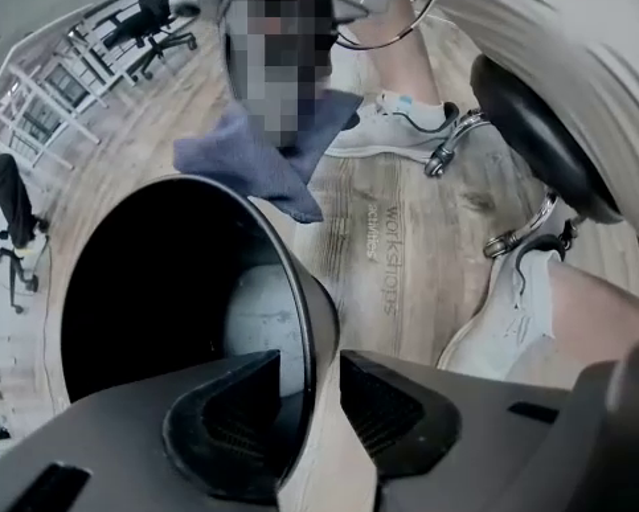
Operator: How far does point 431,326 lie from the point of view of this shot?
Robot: About 0.288 m
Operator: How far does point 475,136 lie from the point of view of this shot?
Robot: About 0.378 m
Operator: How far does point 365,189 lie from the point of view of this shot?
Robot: About 0.371 m
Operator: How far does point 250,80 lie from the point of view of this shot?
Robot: About 0.083 m
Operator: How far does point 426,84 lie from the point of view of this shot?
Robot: About 0.246 m
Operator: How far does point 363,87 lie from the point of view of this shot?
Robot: About 0.459 m
